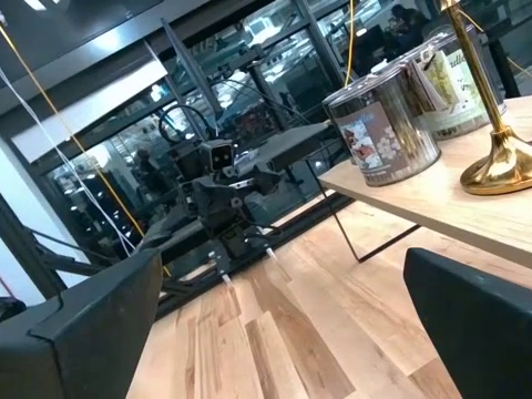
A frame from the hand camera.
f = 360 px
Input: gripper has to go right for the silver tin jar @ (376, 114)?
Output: Yep
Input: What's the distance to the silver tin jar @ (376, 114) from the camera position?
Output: 0.320 m
